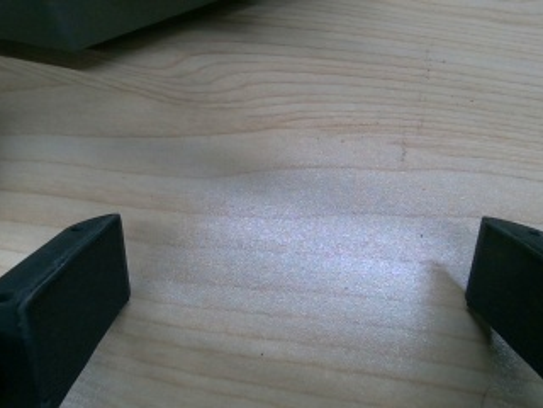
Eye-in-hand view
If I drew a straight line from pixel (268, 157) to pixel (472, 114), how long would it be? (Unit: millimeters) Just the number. 44
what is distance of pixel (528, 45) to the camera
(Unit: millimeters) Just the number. 88
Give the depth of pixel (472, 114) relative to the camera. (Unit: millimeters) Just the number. 78
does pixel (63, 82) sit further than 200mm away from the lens no
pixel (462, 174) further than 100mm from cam no
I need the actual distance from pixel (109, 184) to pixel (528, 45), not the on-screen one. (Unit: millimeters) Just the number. 100
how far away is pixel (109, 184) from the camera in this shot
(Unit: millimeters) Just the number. 67
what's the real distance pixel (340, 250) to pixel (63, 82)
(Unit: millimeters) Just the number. 68
